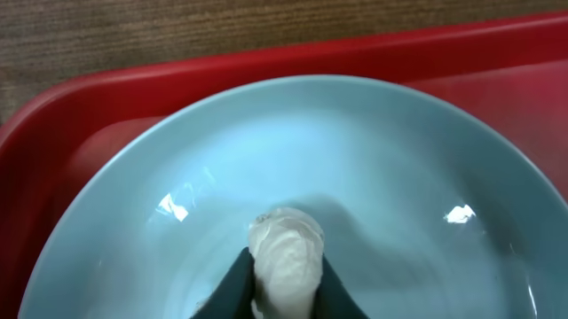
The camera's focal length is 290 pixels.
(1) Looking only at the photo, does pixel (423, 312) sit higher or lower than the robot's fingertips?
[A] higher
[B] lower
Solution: [B]
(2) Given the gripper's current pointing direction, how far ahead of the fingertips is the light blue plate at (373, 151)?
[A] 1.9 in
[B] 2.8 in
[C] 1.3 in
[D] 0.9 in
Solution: [D]
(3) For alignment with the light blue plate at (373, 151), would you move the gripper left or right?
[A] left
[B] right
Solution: [B]
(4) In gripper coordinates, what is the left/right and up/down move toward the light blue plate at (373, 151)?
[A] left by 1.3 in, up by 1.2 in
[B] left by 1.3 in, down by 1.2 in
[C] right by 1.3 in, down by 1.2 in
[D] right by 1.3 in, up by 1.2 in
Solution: [D]
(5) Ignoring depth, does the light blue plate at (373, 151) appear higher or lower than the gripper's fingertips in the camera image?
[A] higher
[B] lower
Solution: [A]
